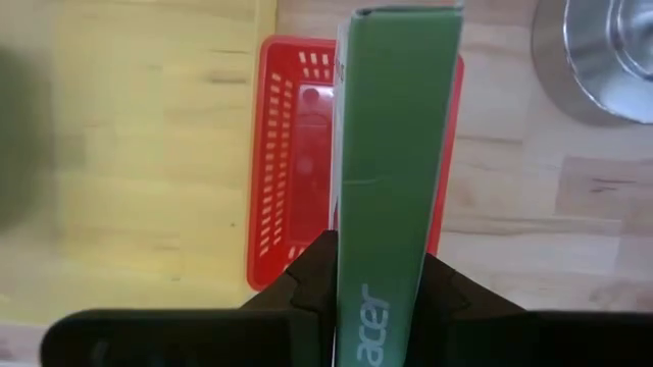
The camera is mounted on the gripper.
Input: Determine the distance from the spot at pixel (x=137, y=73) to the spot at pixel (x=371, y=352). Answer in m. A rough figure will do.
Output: 0.27 meters
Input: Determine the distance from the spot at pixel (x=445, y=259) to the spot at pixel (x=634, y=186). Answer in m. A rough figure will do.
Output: 0.15 meters
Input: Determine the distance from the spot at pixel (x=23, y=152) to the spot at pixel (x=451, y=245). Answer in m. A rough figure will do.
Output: 0.35 meters
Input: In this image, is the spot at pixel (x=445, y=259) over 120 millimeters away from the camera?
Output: Yes
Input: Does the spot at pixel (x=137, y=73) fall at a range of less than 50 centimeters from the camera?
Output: Yes
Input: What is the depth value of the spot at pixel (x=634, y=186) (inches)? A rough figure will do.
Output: 9 inches
